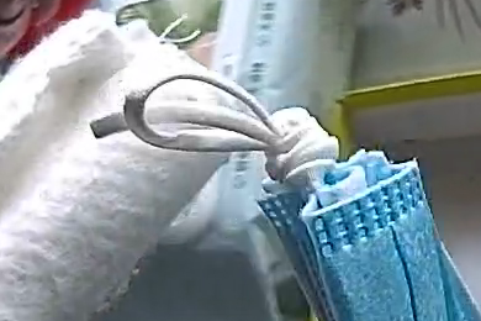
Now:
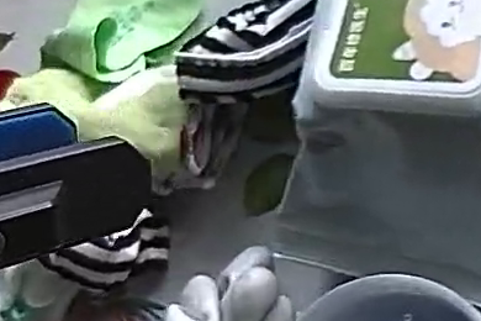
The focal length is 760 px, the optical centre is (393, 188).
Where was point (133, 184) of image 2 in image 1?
moved
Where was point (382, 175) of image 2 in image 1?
[129, 307]
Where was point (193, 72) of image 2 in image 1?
out of view
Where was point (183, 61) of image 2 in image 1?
out of view
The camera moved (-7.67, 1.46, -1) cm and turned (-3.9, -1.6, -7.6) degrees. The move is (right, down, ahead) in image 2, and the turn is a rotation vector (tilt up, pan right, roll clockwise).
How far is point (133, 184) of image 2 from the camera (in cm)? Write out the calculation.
In image 1: it moved, so can't triangulate
Estimated depth ≈ 14.5 cm
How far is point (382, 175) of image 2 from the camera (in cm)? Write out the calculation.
In image 1: (129, 307)
Lens distortion: too large to triangulate
Estimated depth ≈ 24.1 cm
